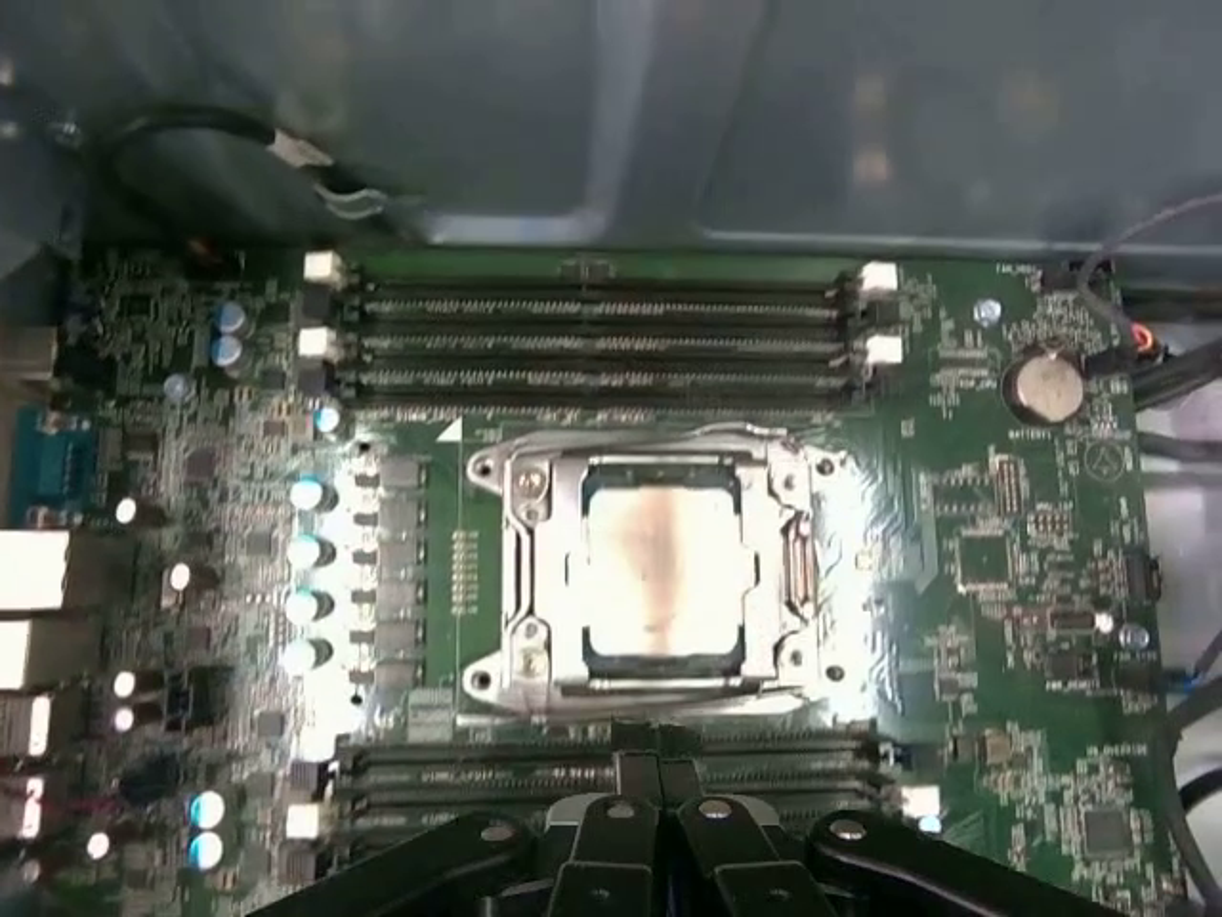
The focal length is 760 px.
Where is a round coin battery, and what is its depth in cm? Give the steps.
Position in the image: (1045, 383)
Endpoints: (1003, 386), (1083, 386)
Size in the image = 1083 - 1003 = 80 px
Actual size: about 2.3 cm
Depth = focal length * actual size / size in the image = 760 * 2.3 / 80 = 21.8 cm
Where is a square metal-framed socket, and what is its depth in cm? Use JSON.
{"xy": [518, 595], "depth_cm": 20.0}
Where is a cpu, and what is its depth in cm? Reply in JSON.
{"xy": [659, 583], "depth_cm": 19.9}
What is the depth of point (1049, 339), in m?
0.226
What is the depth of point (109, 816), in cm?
18.1
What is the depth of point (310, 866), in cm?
17.5
